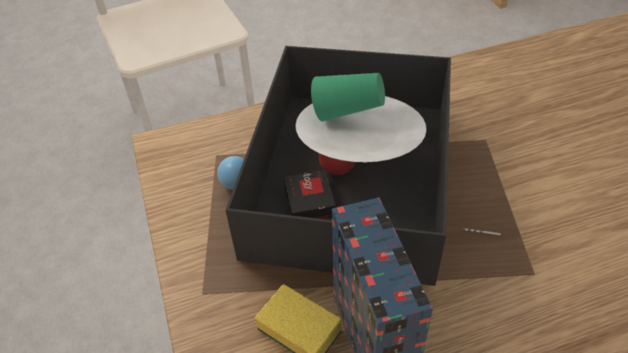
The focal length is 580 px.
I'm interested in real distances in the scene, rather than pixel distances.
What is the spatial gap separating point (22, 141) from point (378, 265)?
2085mm

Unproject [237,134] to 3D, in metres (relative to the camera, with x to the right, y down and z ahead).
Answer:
(-0.144, -0.080, 1.090)

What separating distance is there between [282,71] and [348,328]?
19.42 inches

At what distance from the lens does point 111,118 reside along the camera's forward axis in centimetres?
238.2

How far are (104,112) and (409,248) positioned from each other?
1937mm

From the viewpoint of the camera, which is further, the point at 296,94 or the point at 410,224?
the point at 296,94

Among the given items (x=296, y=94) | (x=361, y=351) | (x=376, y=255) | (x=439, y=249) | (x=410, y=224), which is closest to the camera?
(x=376, y=255)

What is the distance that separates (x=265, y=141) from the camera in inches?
38.41

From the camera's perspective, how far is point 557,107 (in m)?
1.109

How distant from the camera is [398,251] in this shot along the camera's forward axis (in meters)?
0.649

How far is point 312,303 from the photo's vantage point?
79.8cm

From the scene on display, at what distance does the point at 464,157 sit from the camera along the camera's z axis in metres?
1.025

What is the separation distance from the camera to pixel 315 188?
0.943m

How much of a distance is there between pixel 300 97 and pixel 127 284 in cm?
101.0

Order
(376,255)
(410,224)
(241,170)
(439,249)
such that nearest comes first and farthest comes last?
(376,255)
(439,249)
(241,170)
(410,224)

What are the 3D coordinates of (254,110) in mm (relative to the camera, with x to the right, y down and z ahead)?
(-117, -130, 1136)

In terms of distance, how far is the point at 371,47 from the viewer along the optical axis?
8.723 ft

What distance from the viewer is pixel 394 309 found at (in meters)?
0.599

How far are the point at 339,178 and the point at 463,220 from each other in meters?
0.217

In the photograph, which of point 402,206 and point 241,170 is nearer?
point 241,170

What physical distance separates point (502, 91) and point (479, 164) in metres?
0.219

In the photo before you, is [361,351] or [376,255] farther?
[361,351]

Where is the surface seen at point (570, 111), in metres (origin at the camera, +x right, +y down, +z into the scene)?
(0.486, -0.123, 1.099)
